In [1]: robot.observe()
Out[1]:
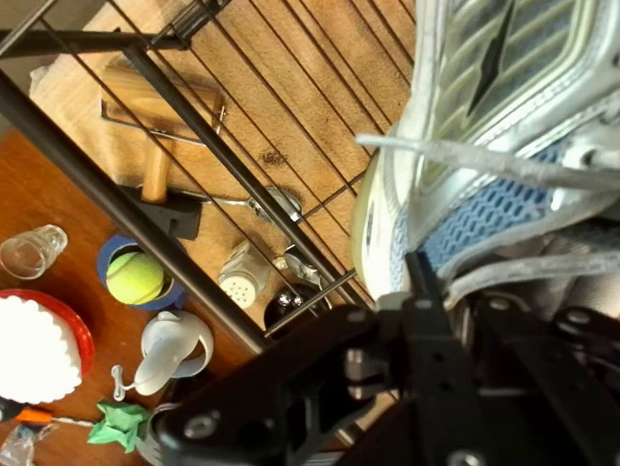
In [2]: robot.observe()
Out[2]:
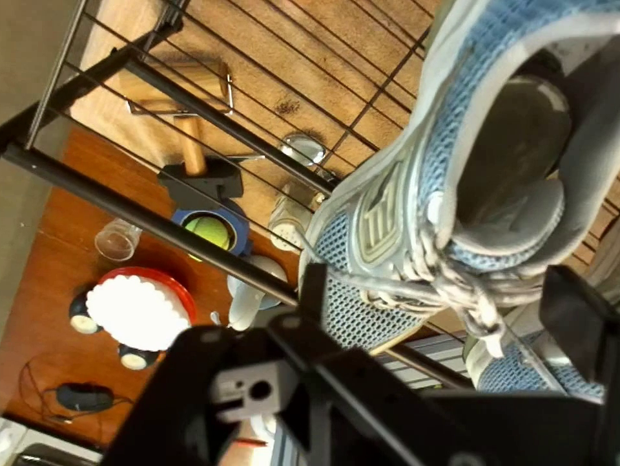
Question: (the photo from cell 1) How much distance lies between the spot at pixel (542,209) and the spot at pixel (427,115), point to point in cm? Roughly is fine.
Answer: 5 cm

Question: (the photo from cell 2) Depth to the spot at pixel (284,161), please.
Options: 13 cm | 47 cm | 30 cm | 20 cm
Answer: 47 cm

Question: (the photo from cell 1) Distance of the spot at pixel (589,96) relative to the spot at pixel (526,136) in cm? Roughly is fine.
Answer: 2 cm

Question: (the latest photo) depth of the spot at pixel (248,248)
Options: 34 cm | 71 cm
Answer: 71 cm

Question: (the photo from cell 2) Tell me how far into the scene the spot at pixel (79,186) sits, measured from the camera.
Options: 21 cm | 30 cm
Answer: 30 cm

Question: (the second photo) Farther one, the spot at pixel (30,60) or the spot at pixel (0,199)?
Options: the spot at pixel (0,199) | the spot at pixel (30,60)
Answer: the spot at pixel (0,199)

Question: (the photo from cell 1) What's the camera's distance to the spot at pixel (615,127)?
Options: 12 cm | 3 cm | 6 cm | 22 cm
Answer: 12 cm

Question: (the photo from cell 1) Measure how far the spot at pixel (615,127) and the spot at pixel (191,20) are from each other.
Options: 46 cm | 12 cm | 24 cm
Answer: 46 cm

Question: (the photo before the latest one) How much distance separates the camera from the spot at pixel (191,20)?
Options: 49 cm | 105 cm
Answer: 49 cm

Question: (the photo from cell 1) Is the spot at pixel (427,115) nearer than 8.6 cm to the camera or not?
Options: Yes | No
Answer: No

